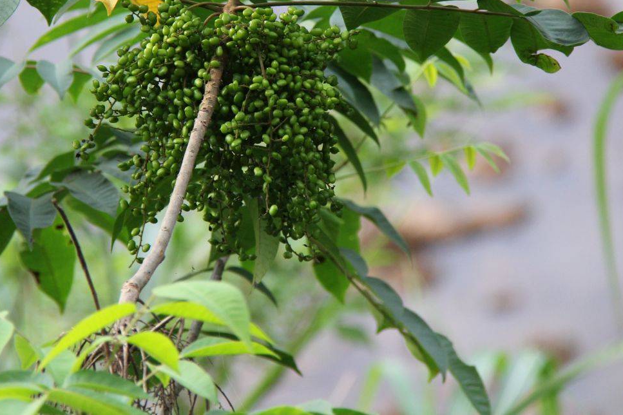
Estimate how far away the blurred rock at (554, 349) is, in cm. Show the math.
Endpoints: (531, 345), (578, 345)
Actual span ≈ 10.7 cm
Span in the image = 578 − 531 = 47 px
Focal length ≈ 7710 px
Distance from the camera = focal length × actual span ÷ span in the image = 7710 × 10.7 ÷ 47 = 1755.3 cm
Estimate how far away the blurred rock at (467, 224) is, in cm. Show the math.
Endpoints: (398, 232), (525, 202)
Actual span ≈ 31.4 cm
Span in the image = √((525 − 398)² + (232 − 202)²) = 130 px
Distance from the camera = focal length × actual span ÷ span in the image = 7710 × 31.4 ÷ 130 = 1862.3 cm
